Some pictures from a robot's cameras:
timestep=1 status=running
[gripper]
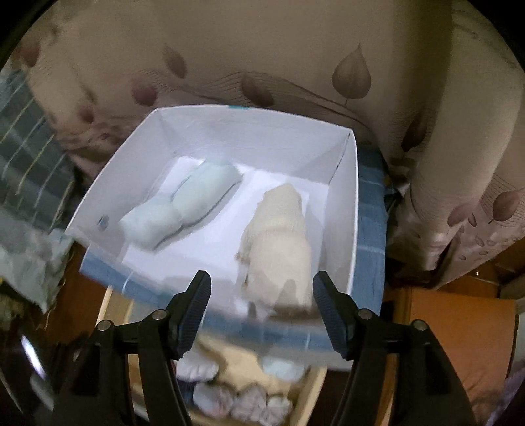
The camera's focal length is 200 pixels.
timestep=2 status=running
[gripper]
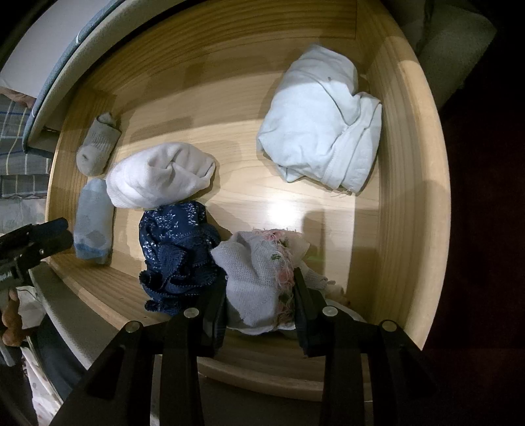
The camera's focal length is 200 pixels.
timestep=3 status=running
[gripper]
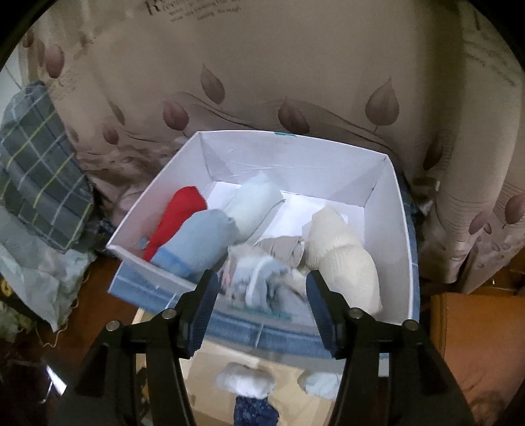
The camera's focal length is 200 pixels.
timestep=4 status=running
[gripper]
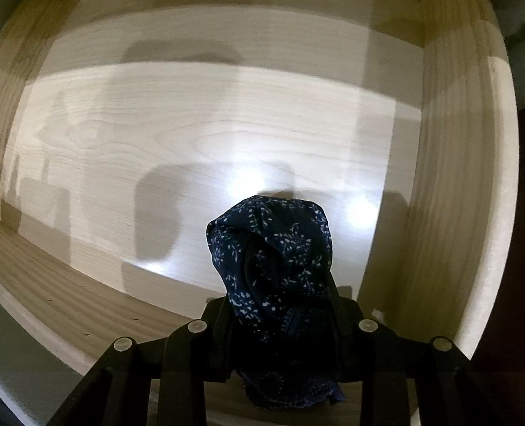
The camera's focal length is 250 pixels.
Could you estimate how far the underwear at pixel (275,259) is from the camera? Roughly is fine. I'd estimate 94 mm.
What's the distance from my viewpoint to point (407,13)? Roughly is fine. Looks like 122 mm.
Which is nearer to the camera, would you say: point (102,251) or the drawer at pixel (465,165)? The drawer at pixel (465,165) is the nearer one.
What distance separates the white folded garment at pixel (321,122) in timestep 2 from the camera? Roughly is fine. I'd estimate 106 mm.
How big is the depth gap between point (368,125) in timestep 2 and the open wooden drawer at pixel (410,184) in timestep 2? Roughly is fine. Roughly 29 mm.
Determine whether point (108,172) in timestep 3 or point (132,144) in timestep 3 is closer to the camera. Point (132,144) in timestep 3 sits closer.
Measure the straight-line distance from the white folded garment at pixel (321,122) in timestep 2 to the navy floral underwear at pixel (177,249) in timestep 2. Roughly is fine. My estimate is 118 mm.
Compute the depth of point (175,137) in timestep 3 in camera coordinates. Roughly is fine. Somewhere near 446 mm.
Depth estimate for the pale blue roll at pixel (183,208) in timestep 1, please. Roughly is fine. Roughly 241 mm from the viewpoint.
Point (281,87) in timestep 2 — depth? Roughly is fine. 113 mm from the camera.
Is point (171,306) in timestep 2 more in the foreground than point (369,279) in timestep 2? Yes
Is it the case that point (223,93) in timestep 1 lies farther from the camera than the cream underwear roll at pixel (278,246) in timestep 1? Yes
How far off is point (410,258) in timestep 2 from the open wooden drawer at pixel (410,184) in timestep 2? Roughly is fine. Somewhere around 35 mm.
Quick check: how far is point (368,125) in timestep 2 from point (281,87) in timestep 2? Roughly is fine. I'd say 62 mm.
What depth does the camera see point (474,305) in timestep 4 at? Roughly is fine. Around 59 mm.
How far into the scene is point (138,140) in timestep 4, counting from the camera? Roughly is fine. The camera is 144 mm from point (138,140) in timestep 4.
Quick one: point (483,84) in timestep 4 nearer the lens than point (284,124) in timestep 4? Yes
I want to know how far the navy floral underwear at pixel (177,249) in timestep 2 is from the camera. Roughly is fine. Around 118 mm.
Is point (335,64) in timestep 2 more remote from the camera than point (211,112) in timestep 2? No
